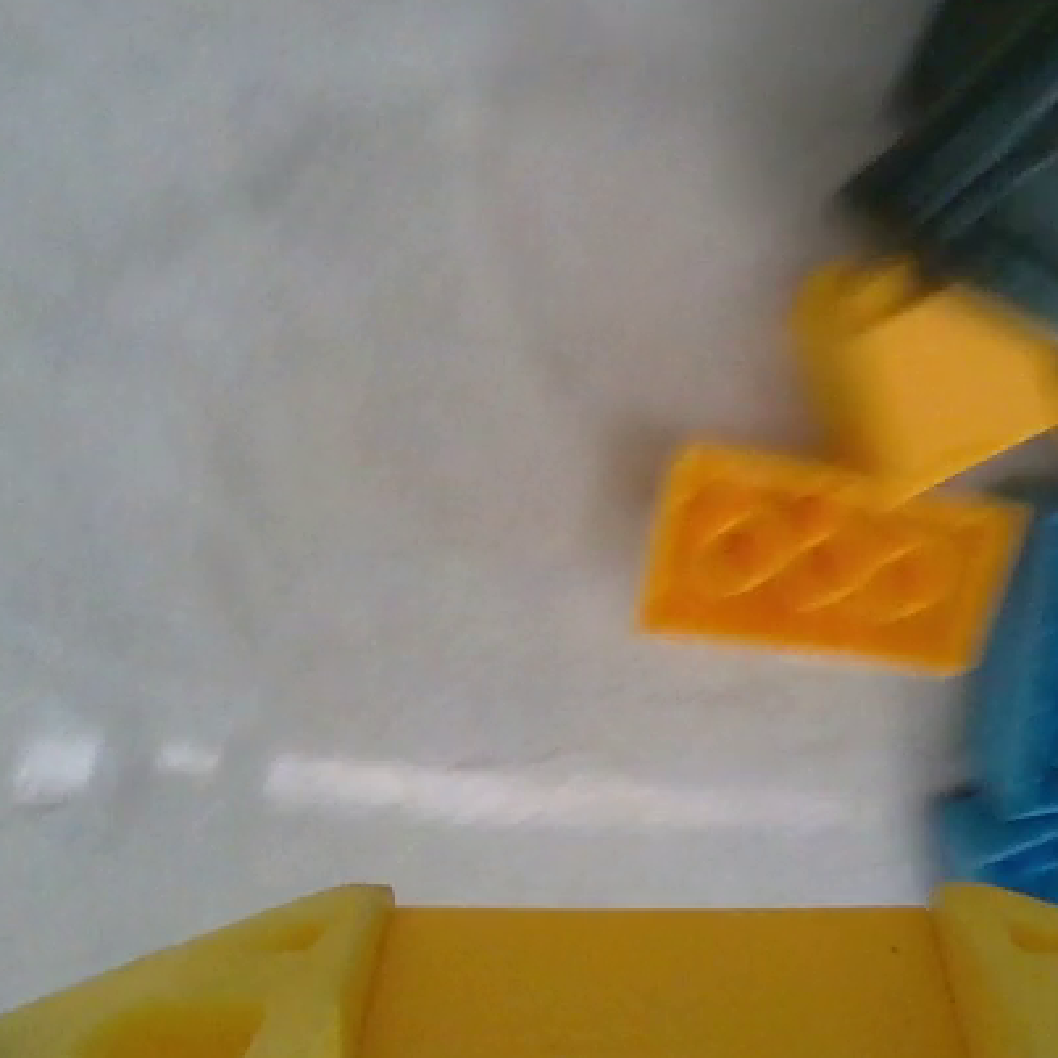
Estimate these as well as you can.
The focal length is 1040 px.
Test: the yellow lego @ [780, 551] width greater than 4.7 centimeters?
No.
